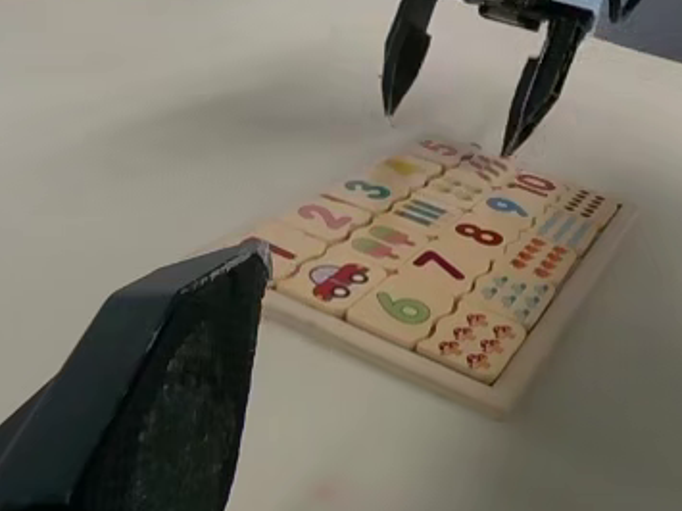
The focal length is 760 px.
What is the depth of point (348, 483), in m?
0.195
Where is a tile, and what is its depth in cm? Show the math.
Pixel: (477, 340)
Endpoints: (437, 323), (511, 356)
Span in the image = sqrt((511 - 437)^2 + (356 - 323)^2) = 81 px
Physical span ≈ 2.8 cm
Distance from the camera = focal length * physical span / span in the image = 760 * 2.8 / 81 = 26.3 cm
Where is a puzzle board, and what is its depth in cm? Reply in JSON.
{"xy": [442, 264], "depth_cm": 30.1}
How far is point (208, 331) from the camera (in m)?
0.078
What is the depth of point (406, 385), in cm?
23.4
